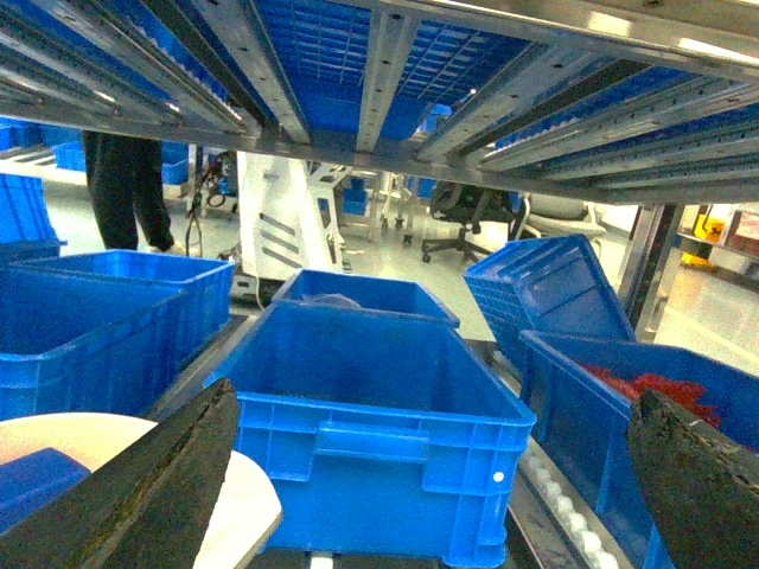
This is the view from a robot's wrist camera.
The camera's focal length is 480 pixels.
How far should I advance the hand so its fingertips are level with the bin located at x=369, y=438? Estimated 229 millimeters.
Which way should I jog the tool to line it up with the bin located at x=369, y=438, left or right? Left for the bin located at x=369, y=438.
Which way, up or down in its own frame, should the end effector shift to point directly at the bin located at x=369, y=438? Shift down.
